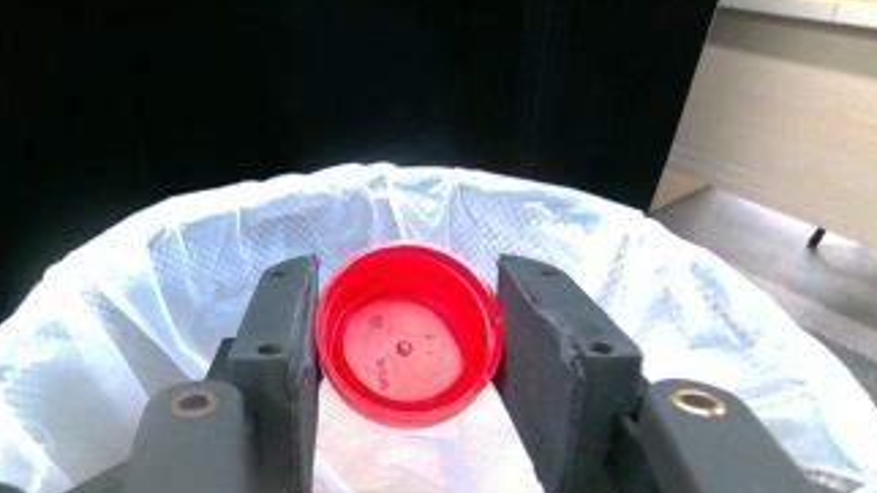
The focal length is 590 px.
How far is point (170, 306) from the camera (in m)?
0.234
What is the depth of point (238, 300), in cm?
26.1
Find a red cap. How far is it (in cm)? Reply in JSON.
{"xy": [409, 333], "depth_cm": 11.1}
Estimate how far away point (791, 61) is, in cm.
132.6
